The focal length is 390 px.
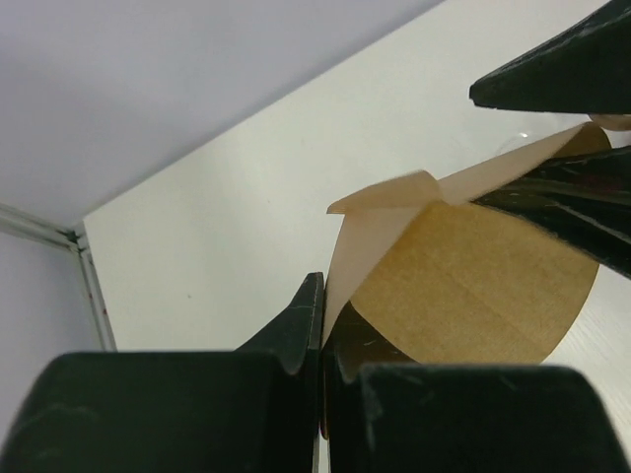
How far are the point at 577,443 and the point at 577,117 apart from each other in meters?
0.664

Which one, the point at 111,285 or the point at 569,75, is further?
the point at 111,285

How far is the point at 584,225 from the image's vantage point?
0.129m

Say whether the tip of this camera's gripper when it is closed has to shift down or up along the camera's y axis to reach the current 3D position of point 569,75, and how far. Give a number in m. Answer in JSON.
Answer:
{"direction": "up", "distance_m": 0.074}

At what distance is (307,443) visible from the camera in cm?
6.8

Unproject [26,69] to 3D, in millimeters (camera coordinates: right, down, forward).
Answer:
(-365, -208, 472)

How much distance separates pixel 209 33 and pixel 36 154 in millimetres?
317

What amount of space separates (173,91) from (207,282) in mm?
302

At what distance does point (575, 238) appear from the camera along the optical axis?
0.133 metres

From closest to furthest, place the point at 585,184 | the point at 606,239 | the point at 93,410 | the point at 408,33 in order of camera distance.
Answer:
the point at 93,410 → the point at 585,184 → the point at 606,239 → the point at 408,33

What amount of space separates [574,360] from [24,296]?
2.567 ft

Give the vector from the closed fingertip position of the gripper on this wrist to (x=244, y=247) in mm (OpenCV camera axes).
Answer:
(-123, -2, 468)

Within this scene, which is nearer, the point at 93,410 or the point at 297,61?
the point at 93,410

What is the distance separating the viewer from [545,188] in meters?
0.115

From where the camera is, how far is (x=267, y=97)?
0.689 metres

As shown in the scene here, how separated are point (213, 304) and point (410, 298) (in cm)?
50.4

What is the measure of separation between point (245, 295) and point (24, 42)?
0.419 metres

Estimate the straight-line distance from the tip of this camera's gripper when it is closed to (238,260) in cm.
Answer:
48.2

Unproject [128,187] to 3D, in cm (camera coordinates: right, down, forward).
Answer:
(-35.8, -9.2, 71.4)

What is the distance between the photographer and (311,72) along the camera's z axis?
2.258 ft

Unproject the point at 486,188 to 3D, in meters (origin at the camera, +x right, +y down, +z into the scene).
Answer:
(0.054, -0.016, 0.124)

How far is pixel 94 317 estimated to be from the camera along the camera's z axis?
26.48 inches

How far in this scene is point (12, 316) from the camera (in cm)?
55.6

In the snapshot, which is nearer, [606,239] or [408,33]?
[606,239]

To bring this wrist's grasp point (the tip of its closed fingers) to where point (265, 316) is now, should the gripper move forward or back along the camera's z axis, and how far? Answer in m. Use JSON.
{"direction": "forward", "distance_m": 0.423}

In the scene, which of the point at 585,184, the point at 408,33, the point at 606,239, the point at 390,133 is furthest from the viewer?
the point at 408,33

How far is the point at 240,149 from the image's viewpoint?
68.2cm
